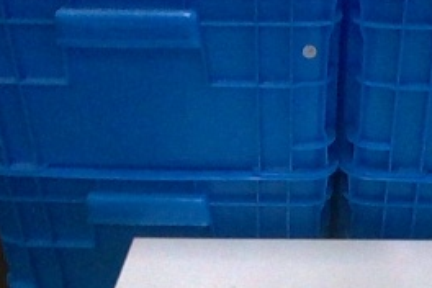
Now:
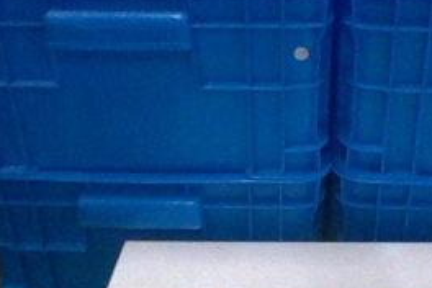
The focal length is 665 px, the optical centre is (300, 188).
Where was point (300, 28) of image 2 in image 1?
[308, 26]
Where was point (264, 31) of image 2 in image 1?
[272, 30]
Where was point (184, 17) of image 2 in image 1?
[193, 15]
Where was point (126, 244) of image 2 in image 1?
[135, 241]
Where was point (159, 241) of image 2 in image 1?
[167, 238]
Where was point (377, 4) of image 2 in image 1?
[384, 2]
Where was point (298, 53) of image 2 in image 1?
[307, 51]
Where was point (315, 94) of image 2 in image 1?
[322, 92]
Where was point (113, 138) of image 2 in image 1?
[122, 135]
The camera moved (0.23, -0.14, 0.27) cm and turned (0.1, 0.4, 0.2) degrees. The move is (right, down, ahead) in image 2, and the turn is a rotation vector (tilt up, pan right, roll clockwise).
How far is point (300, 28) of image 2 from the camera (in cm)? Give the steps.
Match in image 1: (308, 26)
Lens distortion: small
Corrected for the turn = (308, 26) rotated by (-0.1, -0.4, -0.2) degrees = (303, 27)
Parallax in x = 303 − 300 = 3 px, too small to triangulate
Estimated depth ≈ 48.3 cm
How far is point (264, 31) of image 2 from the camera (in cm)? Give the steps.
Match in image 1: (272, 30)
Lens distortion: small
Corrected for the turn = (272, 30) rotated by (-0.1, -0.4, -0.2) degrees = (267, 31)
Parallax in x = 267 − 264 = 3 px, too small to triangulate
Estimated depth ≈ 48.3 cm
